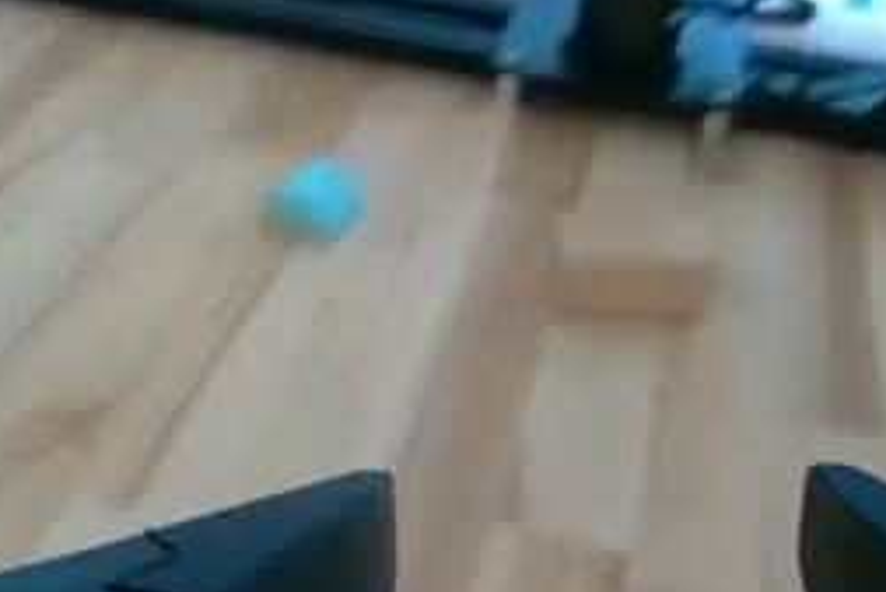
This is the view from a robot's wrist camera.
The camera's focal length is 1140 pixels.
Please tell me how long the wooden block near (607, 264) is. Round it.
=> 6 cm
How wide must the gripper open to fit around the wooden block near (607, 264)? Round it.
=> 4 cm
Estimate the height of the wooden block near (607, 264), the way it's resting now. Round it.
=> 3 cm
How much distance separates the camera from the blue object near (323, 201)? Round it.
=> 48 cm
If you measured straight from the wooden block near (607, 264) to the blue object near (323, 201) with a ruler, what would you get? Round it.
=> 12 cm
